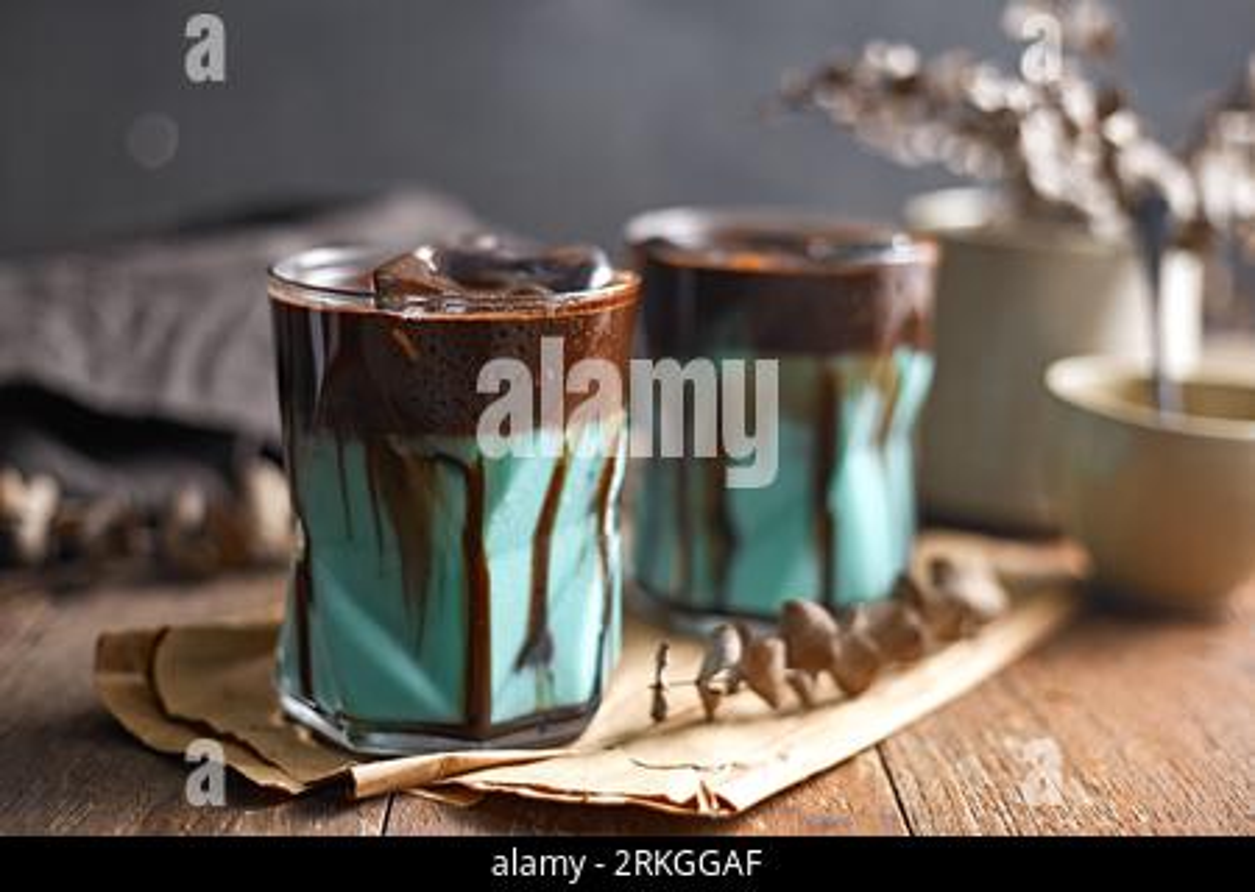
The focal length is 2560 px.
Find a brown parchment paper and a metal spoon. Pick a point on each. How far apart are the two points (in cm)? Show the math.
Brown parchment paper: pixel (623, 731), depth: about 60.7 cm
Metal spoon: pixel (1153, 266), depth: about 73.2 cm
Gap across the image: about 19.2 cm
Depth gap = 73.2 - 60.7 = 12.5 cm
Straight-line distance = sqrt(gap across the image^2 + depth gap^2) = sqrt(19.2^2 + 12.5^2) = 22.9 cm
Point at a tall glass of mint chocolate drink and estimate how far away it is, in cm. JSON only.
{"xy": [439, 503], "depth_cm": 57.4}
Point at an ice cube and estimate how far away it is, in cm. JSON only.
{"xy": [411, 280], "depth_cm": 56.3}
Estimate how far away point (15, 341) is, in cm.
74.7
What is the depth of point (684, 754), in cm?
59.4
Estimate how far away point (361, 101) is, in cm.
94.9
